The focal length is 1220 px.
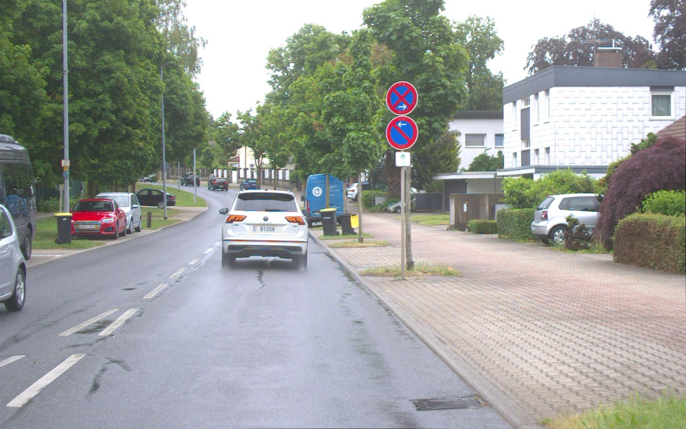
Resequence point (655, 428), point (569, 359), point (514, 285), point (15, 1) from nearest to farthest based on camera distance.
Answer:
1. point (655, 428)
2. point (569, 359)
3. point (514, 285)
4. point (15, 1)

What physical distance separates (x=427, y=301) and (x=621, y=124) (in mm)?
42062

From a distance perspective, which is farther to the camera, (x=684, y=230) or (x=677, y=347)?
(x=684, y=230)

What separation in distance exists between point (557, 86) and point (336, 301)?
4361 centimetres

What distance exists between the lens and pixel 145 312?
15454mm

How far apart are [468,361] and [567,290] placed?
746 cm

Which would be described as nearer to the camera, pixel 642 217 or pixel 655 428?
pixel 655 428

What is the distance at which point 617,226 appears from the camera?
98.9ft

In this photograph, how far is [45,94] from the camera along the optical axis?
35.6m

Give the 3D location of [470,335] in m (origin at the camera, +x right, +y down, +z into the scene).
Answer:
(1.34, 1.28, 12.60)

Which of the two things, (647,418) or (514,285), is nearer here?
(647,418)

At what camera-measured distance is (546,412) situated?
323 inches

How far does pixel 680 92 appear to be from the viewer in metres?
57.2

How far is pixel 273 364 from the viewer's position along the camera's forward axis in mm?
10892

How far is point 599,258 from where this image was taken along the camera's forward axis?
83.2 feet

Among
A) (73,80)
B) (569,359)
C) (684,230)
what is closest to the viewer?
(569,359)

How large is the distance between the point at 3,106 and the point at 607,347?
2685 cm

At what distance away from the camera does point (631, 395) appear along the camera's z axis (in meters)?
8.69

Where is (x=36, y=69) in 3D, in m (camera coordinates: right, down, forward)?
(-8.68, -3.98, 34.96)

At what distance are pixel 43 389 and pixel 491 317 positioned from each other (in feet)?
20.5

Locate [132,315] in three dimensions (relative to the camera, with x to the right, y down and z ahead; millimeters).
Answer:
(-2573, 1298, 15142)

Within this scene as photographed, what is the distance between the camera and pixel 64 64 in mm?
41178

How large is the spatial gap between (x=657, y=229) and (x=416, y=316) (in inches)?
412
